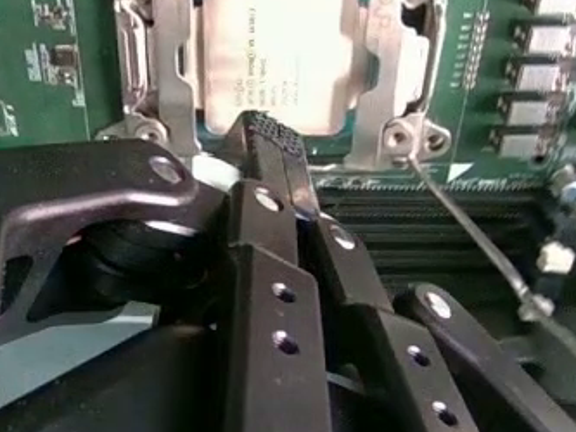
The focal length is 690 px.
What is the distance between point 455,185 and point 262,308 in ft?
0.45

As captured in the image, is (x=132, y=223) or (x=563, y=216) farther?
(x=563, y=216)

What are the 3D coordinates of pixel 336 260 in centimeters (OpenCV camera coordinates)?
(0.8, 0.8, 12.0)

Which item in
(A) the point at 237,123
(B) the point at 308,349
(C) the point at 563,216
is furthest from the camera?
(C) the point at 563,216

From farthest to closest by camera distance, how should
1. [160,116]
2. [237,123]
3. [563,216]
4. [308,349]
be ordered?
[563,216], [160,116], [237,123], [308,349]

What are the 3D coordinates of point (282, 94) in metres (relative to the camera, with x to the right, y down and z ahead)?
(-0.002, -0.032, 0.182)

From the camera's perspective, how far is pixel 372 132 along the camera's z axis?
18.5cm

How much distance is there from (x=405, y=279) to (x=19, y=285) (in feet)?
0.52

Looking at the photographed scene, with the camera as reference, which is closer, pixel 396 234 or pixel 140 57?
pixel 140 57

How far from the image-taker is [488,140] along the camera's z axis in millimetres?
205

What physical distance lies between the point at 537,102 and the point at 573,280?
2.97 inches

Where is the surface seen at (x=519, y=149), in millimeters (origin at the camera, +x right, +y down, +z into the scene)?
(64, -19, 199)

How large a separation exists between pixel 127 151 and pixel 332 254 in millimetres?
40

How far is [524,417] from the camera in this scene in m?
0.10

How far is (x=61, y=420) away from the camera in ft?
0.22

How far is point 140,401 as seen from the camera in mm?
74

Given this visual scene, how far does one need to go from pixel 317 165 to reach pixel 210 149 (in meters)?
0.03

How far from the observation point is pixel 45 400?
68mm

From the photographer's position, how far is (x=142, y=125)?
0.19m

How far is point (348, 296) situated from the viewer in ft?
0.36

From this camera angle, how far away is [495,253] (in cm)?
22.0

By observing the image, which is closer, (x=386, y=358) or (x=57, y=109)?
(x=386, y=358)

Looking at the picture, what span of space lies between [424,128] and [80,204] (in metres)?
0.13
